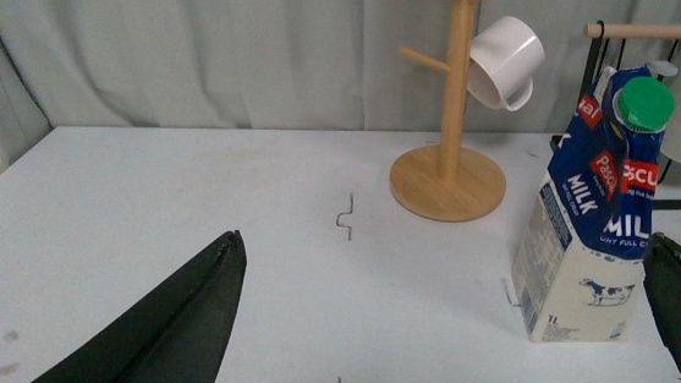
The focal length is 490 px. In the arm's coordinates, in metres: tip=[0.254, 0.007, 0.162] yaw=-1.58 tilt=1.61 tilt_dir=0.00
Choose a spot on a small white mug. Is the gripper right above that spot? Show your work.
Small white mug: pixel (506, 53)
Where the gripper would land: below the picture
Gap right in the picture: about 0.102 m
Gap up in the picture: about 0.357 m
Picture right, in the arm's axes = (cos(yaw), sin(yaw)) = (cos(-1.58), sin(-1.58)) = (-0.009, -1.000)
Picture up, in the arm's axes = (-sin(yaw), cos(yaw)) = (1.000, -0.009)
Move = gap right * picture right + gap up * picture up = 0.102 * (-0.009, -1.000) + 0.357 * (1.000, -0.009) = (0.356, -0.105) m
Goal = tip + move = (0.254, 0.007) + (0.356, -0.105) = (0.610, -0.098) m
Length of the move = sqrt(0.356^2 + (-0.105)^2) = 0.371 m
Lined up (within 0.02 m)? 0.371 >= 0.02, so no
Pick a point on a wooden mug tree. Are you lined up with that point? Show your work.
Wooden mug tree: pixel (446, 181)
Where the gripper would land: below the picture
Gap right in the picture: about 0.058 m
Gap up in the picture: about 0.353 m
Picture right, in the arm's axes = (cos(yaw), sin(yaw)) = (cos(-1.58), sin(-1.58)) = (-0.009, -1.000)
Picture up, in the arm's axes = (-sin(yaw), cos(yaw)) = (1.000, -0.009)
Move = gap right * picture right + gap up * picture up = 0.058 * (-0.009, -1.000) + 0.353 * (1.000, -0.009) = (0.352, -0.061) m
Goal = tip + move = (0.254, 0.007) + (0.352, -0.061) = (0.606, -0.054) m
Length of the move = sqrt(0.352^2 + (-0.061)^2) = 0.357 m
Lined up (within 0.02 m)? 0.357 >= 0.02, so no
